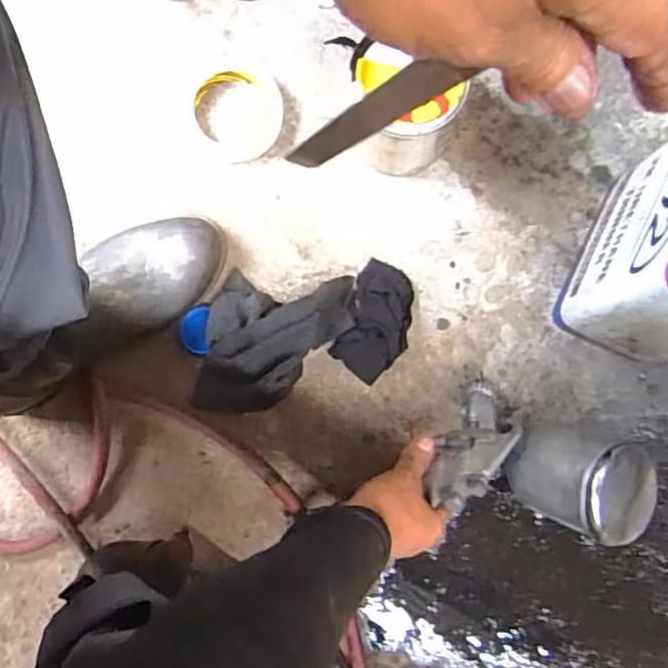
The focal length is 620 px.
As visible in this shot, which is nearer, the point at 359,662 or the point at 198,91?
the point at 359,662

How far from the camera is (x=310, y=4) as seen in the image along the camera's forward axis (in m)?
0.631

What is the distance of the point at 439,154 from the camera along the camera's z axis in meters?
0.608

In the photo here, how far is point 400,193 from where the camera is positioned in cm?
61.0

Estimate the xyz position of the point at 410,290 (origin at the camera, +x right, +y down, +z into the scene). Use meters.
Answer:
(0.072, -0.041, 0.589)

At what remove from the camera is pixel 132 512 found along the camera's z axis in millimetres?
577

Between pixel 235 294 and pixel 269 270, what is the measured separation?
41 mm

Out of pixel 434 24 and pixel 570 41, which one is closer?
pixel 434 24

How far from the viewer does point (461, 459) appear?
0.509 m

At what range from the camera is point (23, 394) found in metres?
0.516

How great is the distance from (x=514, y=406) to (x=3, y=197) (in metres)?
0.451

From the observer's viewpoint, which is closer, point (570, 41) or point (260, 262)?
point (570, 41)

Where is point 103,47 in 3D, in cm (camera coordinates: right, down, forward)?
(-22.9, -28.5, 61.3)

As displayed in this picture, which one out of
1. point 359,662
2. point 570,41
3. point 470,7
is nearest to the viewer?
point 470,7

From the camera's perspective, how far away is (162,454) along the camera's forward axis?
0.585 m

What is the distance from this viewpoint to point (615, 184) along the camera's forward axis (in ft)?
1.979

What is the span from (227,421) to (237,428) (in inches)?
0.45

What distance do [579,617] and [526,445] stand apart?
0.178m

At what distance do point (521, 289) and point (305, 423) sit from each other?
24.2 centimetres

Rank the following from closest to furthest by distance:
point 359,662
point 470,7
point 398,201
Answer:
point 470,7, point 359,662, point 398,201

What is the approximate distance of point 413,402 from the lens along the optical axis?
0.590 meters

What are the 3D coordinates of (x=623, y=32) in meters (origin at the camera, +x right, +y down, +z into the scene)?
(0.085, -0.088, 0.182)

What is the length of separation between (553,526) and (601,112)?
0.400 metres
